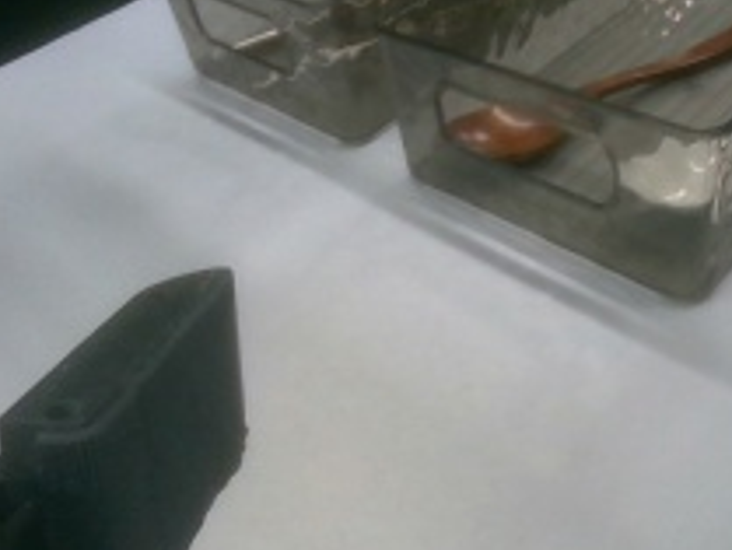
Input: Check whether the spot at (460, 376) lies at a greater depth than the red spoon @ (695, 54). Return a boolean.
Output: false
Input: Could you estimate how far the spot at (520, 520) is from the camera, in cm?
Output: ~22.5cm
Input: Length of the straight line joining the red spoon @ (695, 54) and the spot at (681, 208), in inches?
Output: ~6.5in
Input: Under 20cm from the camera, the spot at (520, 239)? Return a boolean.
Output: false
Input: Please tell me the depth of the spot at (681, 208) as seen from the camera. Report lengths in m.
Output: ~0.237m
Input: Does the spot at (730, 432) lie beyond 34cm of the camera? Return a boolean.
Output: false
